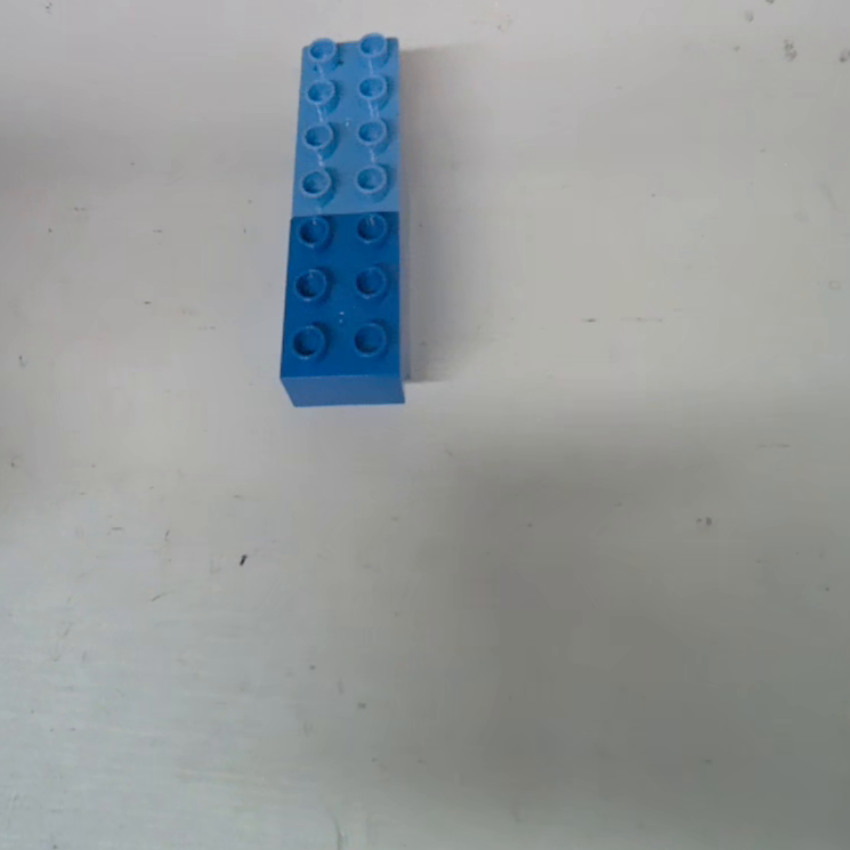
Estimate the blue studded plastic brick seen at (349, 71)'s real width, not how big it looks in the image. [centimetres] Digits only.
2.8
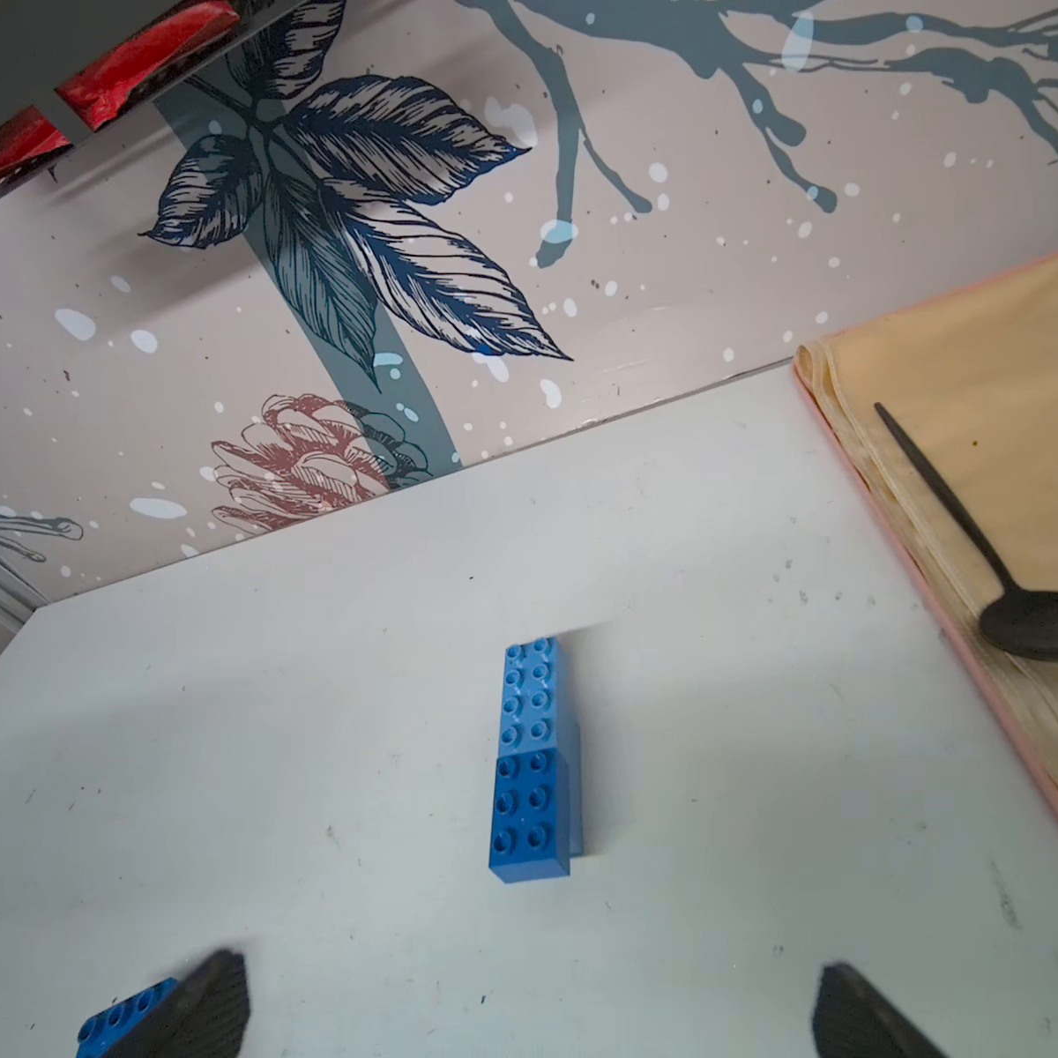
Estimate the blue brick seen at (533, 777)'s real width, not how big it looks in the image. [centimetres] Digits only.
3.4
